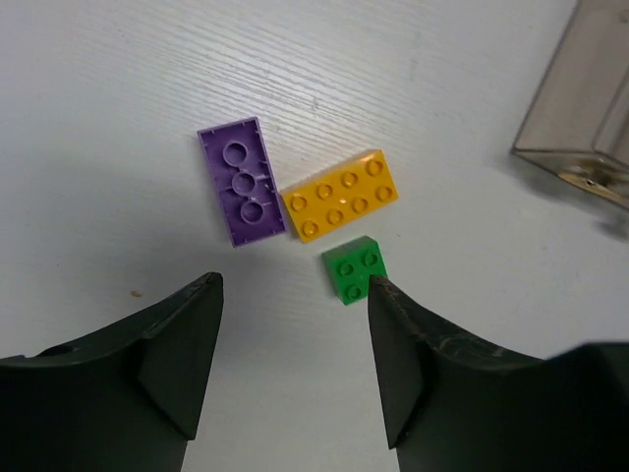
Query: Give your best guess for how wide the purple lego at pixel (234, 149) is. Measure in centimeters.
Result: 3.1 cm
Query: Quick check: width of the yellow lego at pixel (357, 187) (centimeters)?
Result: 3.2 cm
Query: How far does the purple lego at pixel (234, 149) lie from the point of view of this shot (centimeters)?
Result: 20.2 cm
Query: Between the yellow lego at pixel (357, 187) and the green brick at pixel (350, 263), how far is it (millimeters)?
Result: 44 mm
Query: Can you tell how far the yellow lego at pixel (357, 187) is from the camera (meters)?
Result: 0.221 m
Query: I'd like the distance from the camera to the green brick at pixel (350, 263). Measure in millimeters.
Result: 228 mm
